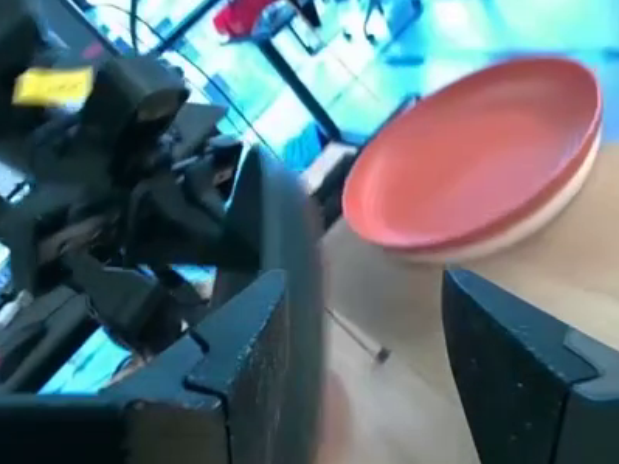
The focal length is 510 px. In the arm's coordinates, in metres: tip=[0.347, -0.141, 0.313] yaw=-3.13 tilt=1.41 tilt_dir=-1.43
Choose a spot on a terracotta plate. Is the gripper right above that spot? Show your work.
Terracotta plate: pixel (480, 155)
Spot straight below the gripper: below the picture
Error right in the picture ≈ 0.032 m
Error up in the picture ≈ 0.254 m
Picture right, in the arm's axes = (cos(yaw), sin(yaw)) = (cos(-3.13), sin(-3.13)) = (-1.000, -0.012)
Picture up, in the arm's axes = (-sin(yaw), cos(yaw)) = (0.012, -1.000)
Move = error right × picture right + error up × picture up = 0.032 × (-1.000, -0.012) + 0.254 × (0.012, -1.000) = (-0.029, -0.254) m
Goal = tip + move = (0.347, -0.141) + (-0.029, -0.254) = (0.318, -0.395) m
Distance to move = √((-0.029)² + (-0.254)²) = 0.256 m
Lined up (within 0.02 m)? 0.256 ≥ 0.02, so no
